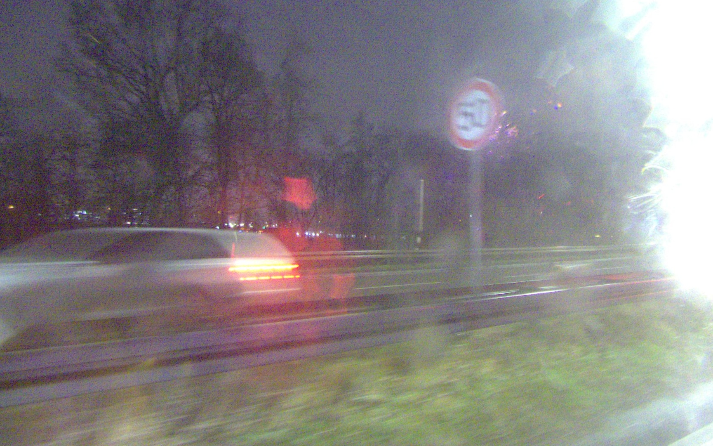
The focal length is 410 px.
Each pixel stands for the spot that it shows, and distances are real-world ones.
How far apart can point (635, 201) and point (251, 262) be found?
162 ft

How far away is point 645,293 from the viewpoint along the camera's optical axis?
606cm

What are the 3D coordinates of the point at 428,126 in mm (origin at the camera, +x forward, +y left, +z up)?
(4646, -831, 1059)

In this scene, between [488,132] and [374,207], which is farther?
[374,207]

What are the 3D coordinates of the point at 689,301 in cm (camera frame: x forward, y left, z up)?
(674, -567, -128)

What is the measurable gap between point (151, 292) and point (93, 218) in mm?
20175

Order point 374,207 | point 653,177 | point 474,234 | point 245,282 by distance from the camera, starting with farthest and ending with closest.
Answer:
point 653,177 > point 474,234 > point 374,207 > point 245,282

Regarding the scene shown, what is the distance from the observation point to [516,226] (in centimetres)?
2808

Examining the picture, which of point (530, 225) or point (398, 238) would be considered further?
point (530, 225)

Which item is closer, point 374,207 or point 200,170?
point 374,207

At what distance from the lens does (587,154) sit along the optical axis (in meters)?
29.4

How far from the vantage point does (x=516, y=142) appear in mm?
4239

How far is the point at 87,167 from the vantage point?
20320 millimetres

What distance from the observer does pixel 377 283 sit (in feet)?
35.8

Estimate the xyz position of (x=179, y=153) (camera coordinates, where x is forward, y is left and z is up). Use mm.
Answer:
(25019, 10762, 4033)

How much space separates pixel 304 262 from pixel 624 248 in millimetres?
29610

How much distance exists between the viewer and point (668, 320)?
234 inches

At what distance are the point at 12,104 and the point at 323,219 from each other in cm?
1882

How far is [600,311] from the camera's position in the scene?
6386 millimetres

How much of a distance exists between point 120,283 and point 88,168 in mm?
18629

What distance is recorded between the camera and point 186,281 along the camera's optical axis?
5544mm

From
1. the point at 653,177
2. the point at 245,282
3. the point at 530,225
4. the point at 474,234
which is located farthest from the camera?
the point at 653,177

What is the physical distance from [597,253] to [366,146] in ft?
90.8
